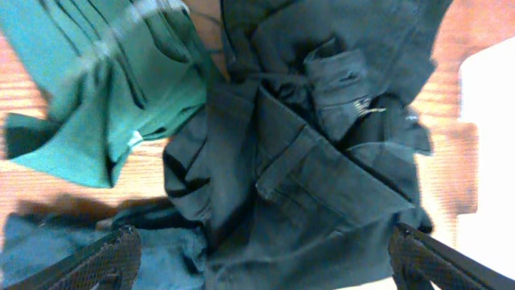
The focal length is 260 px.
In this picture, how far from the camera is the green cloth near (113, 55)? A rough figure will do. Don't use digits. Nineteen centimetres
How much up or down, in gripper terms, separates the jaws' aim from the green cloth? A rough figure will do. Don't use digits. Up by five centimetres
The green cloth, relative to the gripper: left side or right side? Left
